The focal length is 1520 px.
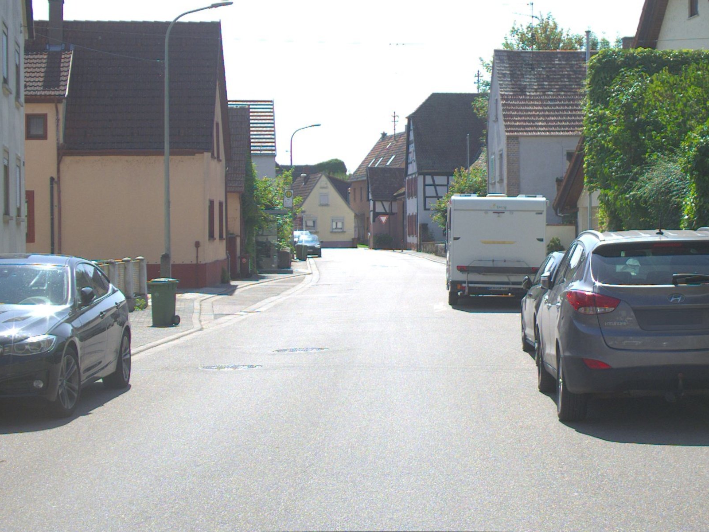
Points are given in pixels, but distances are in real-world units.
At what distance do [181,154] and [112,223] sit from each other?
744 cm

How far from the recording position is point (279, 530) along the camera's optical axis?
27.0 ft

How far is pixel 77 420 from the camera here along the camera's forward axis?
46.2 feet

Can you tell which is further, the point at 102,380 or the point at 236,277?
the point at 236,277

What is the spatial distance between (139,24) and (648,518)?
45.7 meters

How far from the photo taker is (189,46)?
5199 centimetres

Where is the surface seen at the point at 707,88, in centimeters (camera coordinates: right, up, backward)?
(608, 304, -2603)

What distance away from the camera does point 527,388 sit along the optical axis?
16365mm

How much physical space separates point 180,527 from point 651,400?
17.5 feet

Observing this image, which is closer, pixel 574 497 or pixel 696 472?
pixel 574 497

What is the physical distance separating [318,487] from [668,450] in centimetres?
319

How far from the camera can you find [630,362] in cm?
1226

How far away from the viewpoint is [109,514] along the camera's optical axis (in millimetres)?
8971

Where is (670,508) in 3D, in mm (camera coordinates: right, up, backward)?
(1849, -1410, -8871)

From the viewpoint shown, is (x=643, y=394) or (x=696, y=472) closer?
(x=696, y=472)

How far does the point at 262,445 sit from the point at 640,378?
3097 millimetres

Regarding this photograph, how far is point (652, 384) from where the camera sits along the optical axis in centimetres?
1226

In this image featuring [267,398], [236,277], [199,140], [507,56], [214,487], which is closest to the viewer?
[214,487]

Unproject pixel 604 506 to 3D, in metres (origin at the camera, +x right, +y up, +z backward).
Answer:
(1.49, -1.42, -9.04)

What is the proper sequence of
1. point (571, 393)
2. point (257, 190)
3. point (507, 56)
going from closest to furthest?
point (571, 393) < point (257, 190) < point (507, 56)

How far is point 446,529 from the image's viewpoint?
826 centimetres

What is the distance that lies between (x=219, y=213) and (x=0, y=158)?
20145mm

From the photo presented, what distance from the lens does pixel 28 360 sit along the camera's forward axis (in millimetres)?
13698
